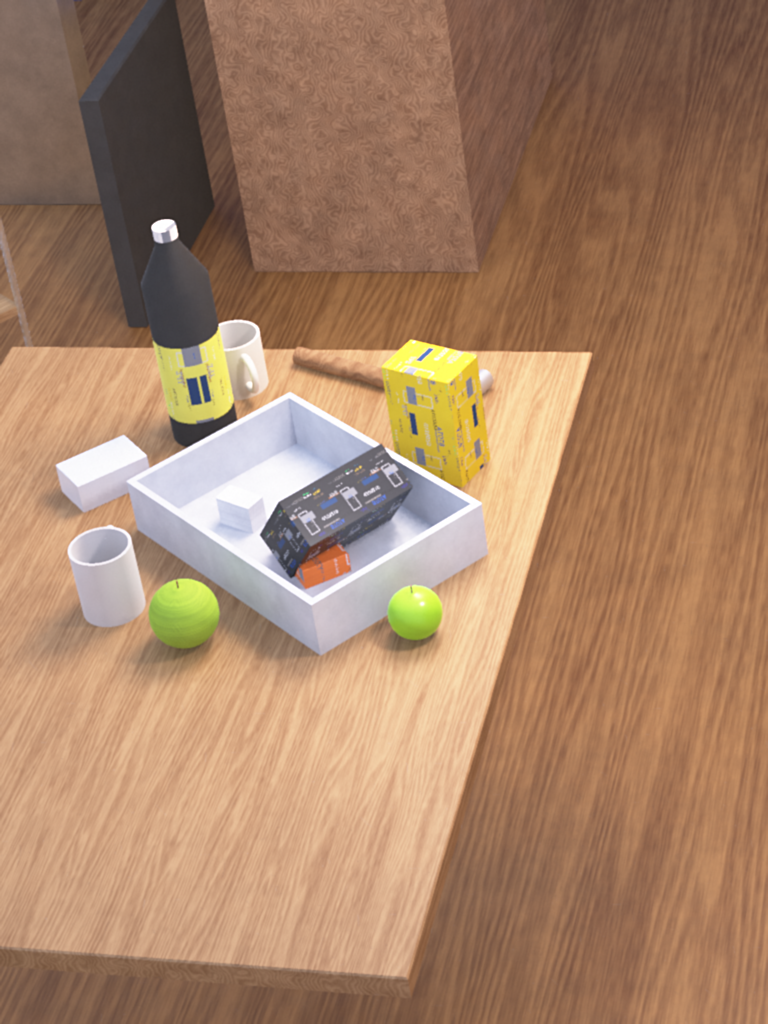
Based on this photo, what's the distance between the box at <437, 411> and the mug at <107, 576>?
0.46 metres
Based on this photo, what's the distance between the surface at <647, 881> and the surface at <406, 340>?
1.62 metres
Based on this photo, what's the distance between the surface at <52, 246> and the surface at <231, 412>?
2.28 metres
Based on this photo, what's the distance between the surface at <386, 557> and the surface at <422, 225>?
2.27 metres
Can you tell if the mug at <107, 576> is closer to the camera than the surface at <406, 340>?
Yes
